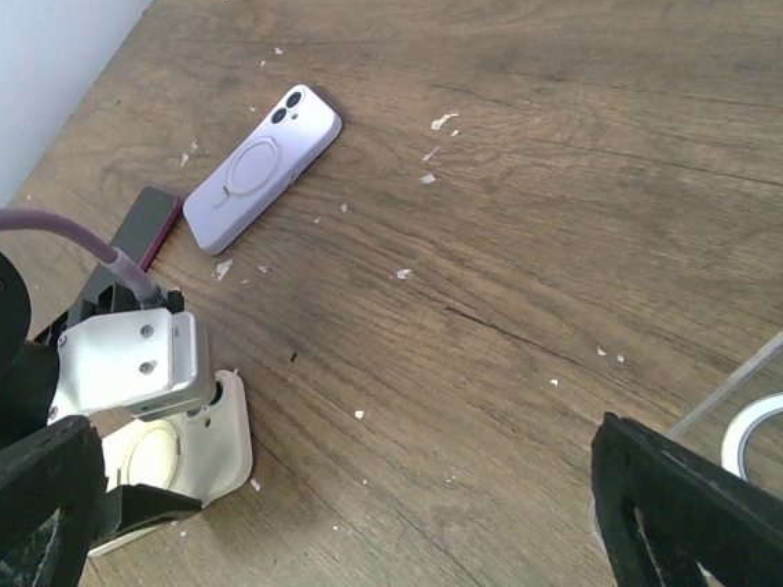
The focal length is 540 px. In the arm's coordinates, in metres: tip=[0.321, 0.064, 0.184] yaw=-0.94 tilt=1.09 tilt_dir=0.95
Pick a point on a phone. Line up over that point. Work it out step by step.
Phone: pixel (302, 125)
Going straight down, the gripper lands at: (559, 532)
Offset right in the picture ≈ -0.135 m
Offset up in the picture ≈ 0.290 m
Picture right, in the arm's axes = (cos(yaw), sin(yaw)) = (cos(-0.94), sin(-0.94)) = (0.590, -0.808)
Picture up, in the arm's axes = (-sin(yaw), cos(yaw)) = (0.808, 0.590)
Move = offset right · picture right + offset up · picture up = -0.135 · (0.590, -0.808) + 0.290 · (0.808, 0.590) = (0.155, 0.280) m
Goal = tip + move = (0.321, 0.064) + (0.155, 0.280) = (0.476, 0.344) m
Distance to move = √(0.155² + 0.280²) = 0.320 m
Lined up before the move (within 0.02 m)? 0.320 ≥ 0.02, so no
